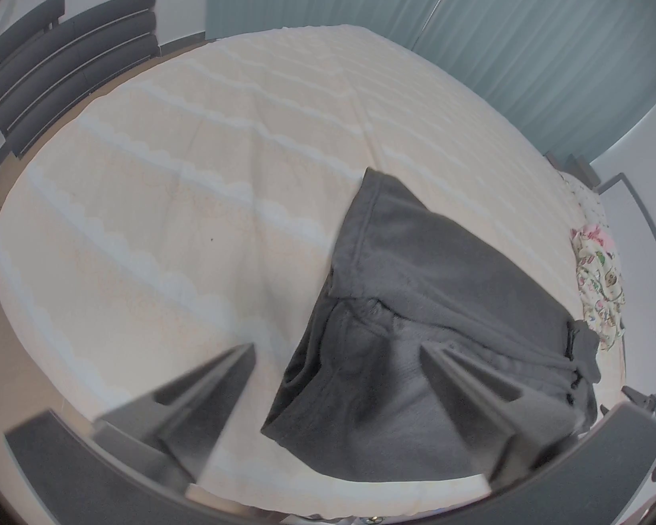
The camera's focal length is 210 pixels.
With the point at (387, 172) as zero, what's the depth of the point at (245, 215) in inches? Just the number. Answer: -2.3
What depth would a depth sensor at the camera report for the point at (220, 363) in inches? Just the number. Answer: 3.1
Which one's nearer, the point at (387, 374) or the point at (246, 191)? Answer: point at (387, 374)
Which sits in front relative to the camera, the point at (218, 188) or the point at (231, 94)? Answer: point at (218, 188)
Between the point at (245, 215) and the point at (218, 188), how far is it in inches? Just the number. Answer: 1.3
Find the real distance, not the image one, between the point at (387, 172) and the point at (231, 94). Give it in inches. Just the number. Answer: 7.9
